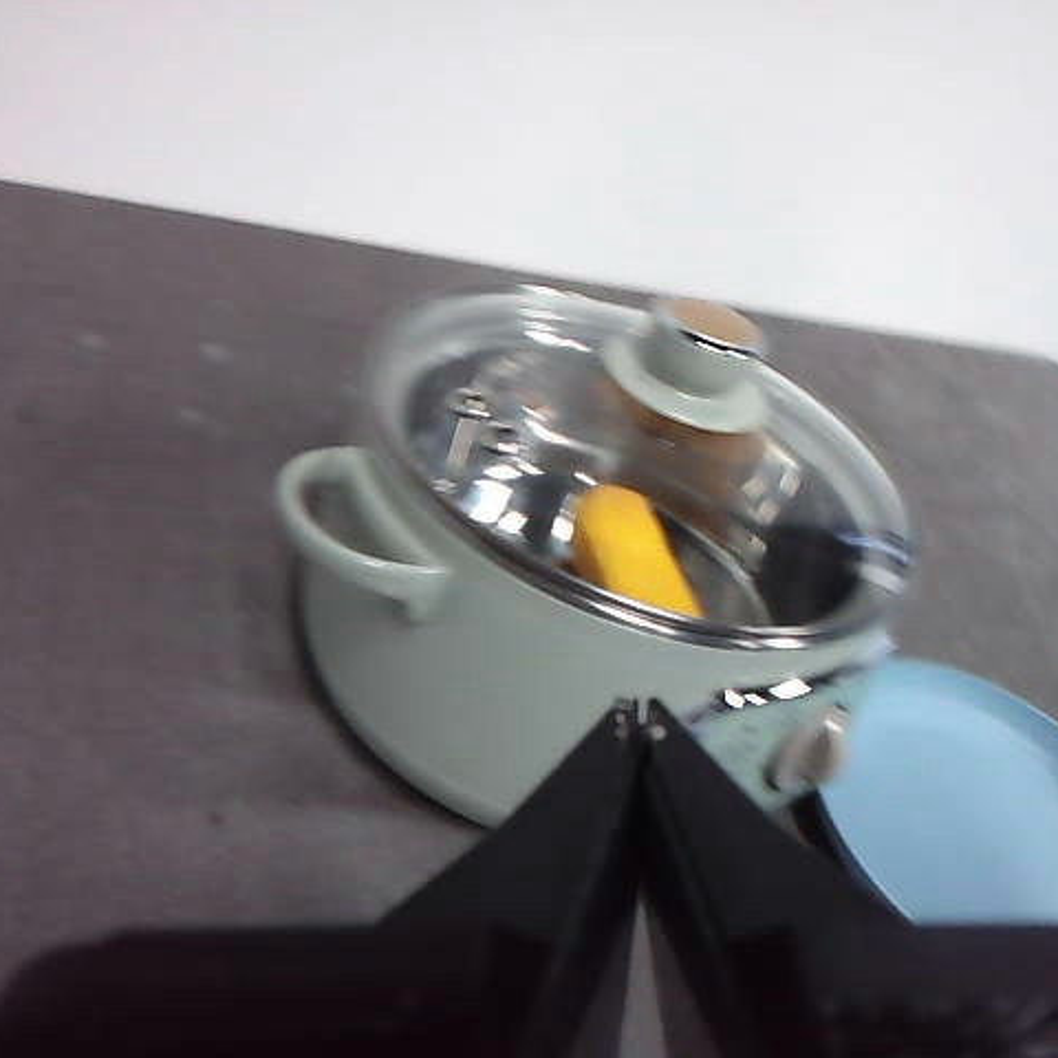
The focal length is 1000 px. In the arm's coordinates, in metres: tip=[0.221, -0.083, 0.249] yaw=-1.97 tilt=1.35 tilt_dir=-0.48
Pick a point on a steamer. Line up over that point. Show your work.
Steamer: pixel (512, 642)
Where the gripper would land: below the image
Error right in the image ≈ 0.000 m
Error up in the image ≈ 0.160 m
Image right, in the arm's axes = (cos(yaw), sin(yaw)) = (cos(-1.97), sin(-1.97)) = (-0.389, -0.921)
Image up, in the arm's axes = (-sin(yaw), cos(yaw)) = (0.921, -0.389)
Move = error right × image right + error up × image up = 0.000 × (-0.389, -0.921) + 0.160 × (0.921, -0.389) = (0.147, -0.062) m
Target = tip + move = (0.221, -0.083) + (0.147, -0.062) = (0.368, -0.145) m
Length of the move = √(0.147² + (-0.062)²) = 0.160 m
Lined up before moving (within 0.02 m)? 0.160 ≥ 0.02, so no
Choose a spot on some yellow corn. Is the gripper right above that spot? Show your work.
Yellow corn: pixel (635, 547)
Where the gripper would land: below the image
Error right in the image ≈ 0.054 m
Error up in the image ≈ 0.279 m
Image right, in the arm's axes = (cos(yaw), sin(yaw)) = (cos(-1.97), sin(-1.97)) = (-0.389, -0.921)
Image up, in the arm's axes = (-sin(yaw), cos(yaw)) = (0.921, -0.389)
Move = error right × image right + error up × image up = 0.054 × (-0.389, -0.921) + 0.279 × (0.921, -0.389) = (0.236, -0.158) m
Target = tip + move = (0.221, -0.083) + (0.236, -0.158) = (0.457, -0.241) m
Length of the move = √(0.236² + (-0.158)²) = 0.284 m
Lined up (within 0.02 m)? 0.284 ≥ 0.02, so no
